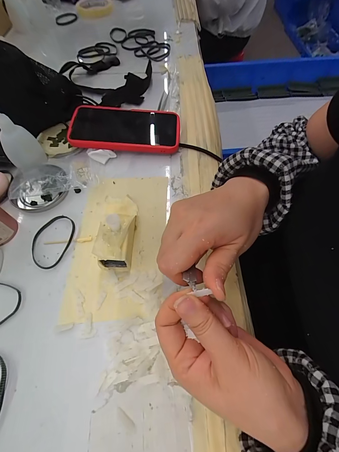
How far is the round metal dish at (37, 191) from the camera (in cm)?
30.8
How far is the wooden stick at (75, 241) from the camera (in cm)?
27.7
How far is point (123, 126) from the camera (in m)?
0.34
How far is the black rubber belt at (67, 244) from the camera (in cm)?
27.6
